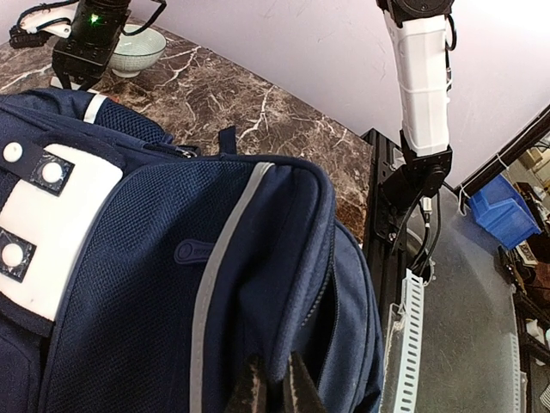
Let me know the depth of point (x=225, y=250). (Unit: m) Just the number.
0.125
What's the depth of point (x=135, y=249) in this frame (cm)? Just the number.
16.4
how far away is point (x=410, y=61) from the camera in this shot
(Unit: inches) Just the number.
10.3
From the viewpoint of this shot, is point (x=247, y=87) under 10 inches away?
No
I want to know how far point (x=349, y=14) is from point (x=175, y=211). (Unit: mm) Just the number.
524
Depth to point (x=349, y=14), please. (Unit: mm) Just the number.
473
